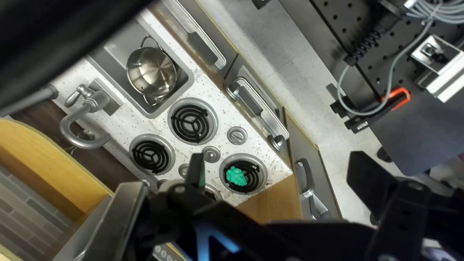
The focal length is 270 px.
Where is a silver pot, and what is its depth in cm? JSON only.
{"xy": [152, 73], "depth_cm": 65.7}
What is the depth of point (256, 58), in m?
1.176
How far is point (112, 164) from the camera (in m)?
0.758
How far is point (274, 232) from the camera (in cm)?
8.1
